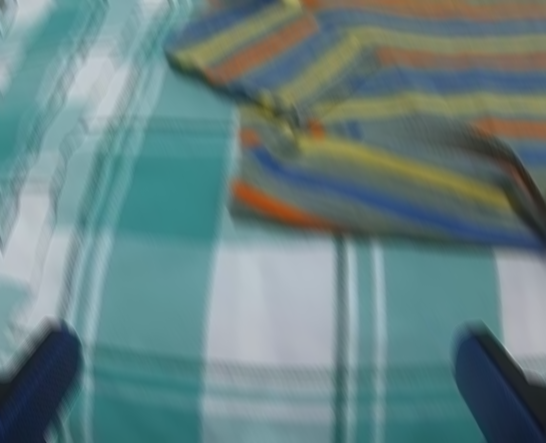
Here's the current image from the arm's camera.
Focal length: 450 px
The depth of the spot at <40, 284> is 28 cm.
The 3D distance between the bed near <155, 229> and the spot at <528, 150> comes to 27 cm.
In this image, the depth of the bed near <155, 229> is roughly 29 cm.
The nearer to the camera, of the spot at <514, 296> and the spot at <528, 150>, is the spot at <514, 296>.
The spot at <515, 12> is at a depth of 36 cm.
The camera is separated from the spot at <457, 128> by 26 cm.
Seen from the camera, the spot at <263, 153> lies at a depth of 29 cm.
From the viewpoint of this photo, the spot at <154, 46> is 39 cm away.
